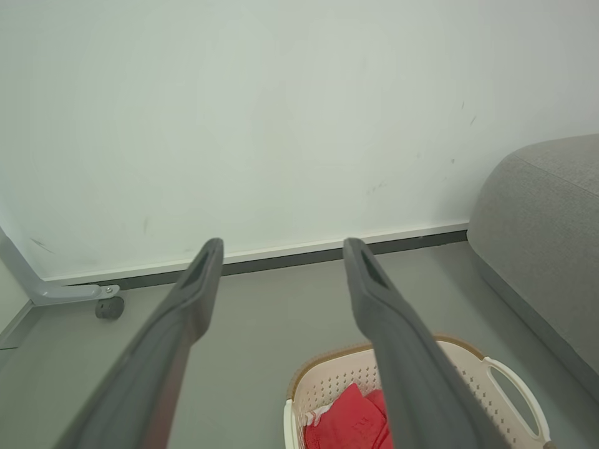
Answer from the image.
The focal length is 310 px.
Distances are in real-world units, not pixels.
A straight line from the spot at (208, 147) to the spot at (547, 147) would be 649 millimeters long.
The depth at the spot at (10, 108) is 524 millimeters.
In this photo, of the spot at (316, 290) and the spot at (77, 122), the one closer to the camera is the spot at (77, 122).
The spot at (208, 147) appears at a camera distance of 624 millimeters.
